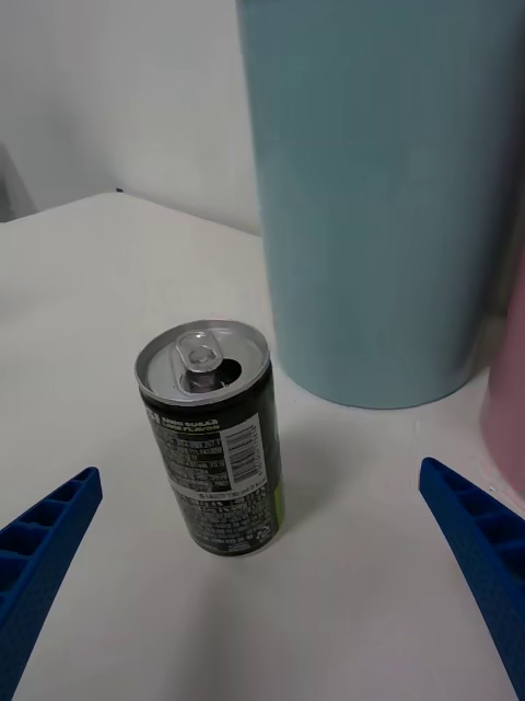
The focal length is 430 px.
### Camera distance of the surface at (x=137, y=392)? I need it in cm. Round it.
Roughly 31 cm.

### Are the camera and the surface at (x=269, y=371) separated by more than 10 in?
no

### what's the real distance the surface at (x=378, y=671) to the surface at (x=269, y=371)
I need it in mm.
It comes to 123 mm.

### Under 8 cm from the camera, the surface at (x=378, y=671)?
no

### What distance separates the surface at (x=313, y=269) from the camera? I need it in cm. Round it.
The depth is 24 cm.

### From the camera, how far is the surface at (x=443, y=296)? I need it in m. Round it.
I'd say 0.23 m.

